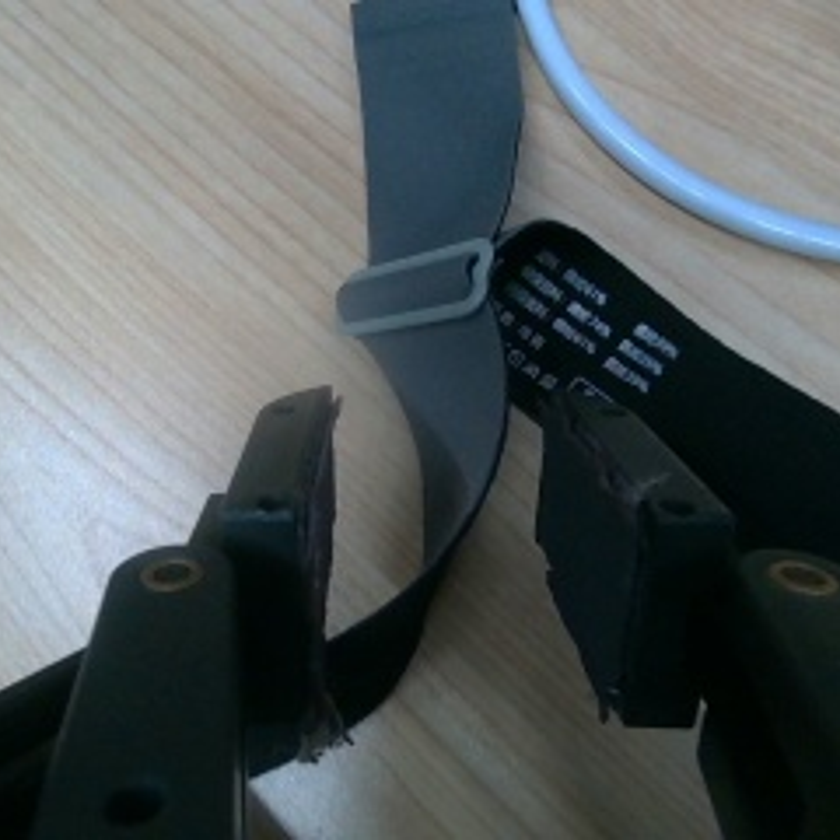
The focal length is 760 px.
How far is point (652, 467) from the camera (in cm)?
7.9
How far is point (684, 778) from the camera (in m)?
0.117
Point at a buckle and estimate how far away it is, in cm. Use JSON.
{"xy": [474, 250], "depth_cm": 10.8}
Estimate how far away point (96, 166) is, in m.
0.150
